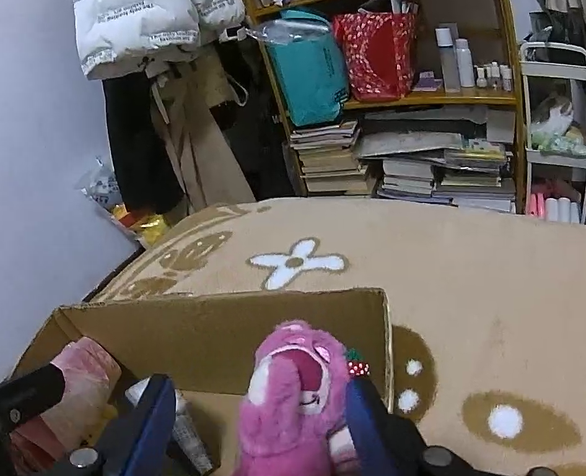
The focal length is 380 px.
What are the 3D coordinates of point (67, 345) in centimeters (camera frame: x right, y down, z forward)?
(-16.9, 7.7, 24.2)

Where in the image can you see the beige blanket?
[539,307]

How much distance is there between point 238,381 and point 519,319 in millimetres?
241

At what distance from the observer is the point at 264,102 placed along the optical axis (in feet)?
3.896

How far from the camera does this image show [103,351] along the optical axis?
0.266 metres

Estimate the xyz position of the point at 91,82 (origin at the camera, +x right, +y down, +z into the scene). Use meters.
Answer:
(-0.674, -0.560, 1.112)

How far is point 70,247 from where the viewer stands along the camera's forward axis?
1.125m

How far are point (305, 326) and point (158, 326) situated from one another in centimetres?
11.3

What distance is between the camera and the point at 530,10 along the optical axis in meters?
0.848

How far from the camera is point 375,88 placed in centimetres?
97.2

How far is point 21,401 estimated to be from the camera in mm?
111

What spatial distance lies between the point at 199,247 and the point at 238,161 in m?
0.699

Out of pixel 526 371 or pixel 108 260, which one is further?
pixel 108 260

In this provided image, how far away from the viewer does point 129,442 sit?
0.072 meters

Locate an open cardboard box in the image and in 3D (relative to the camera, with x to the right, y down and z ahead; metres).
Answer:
[212,325], at (-0.050, 0.054, 0.229)

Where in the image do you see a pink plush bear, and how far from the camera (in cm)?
(293, 443), 13.8 cm

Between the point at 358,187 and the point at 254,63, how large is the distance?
530 mm

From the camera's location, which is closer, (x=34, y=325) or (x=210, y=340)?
(x=210, y=340)

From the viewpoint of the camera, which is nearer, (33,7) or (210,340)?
(210,340)

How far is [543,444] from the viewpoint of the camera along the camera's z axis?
0.187 metres
